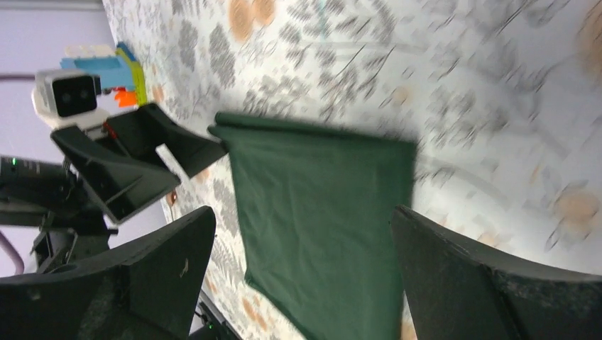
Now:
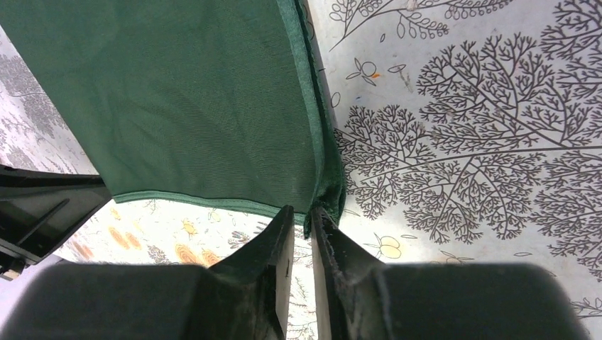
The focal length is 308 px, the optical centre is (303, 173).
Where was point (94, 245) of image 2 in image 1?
[222, 292]
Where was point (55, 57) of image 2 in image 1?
[272, 233]
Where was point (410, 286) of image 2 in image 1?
on the gripper
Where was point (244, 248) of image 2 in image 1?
on the gripper
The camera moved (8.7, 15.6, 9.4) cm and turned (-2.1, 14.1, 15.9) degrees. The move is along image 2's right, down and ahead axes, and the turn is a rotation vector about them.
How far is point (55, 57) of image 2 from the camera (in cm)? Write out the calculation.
Same point in image 1: (272, 233)
Lens distortion: small
With the camera's turn undone = (272, 233) rotated by (2.1, -14.1, -15.9) degrees = (211, 241)
Parallax in y = 241 − 57 = 184 px
Pixels from centre = 241 − 173 = 68 px
Depth = (focal length × move down − pixels from centre × move ahead) / parallax = (308 × 15.6 − 68 × 9.4) / 184 = (4804.8 − 639.2) / 184 = 4165.6 / 184 = 22.6 cm
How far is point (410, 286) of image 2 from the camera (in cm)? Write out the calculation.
Same point in image 1: it moves with the camera, so can't triangulate
Estimated depth ≈ 3.2 cm
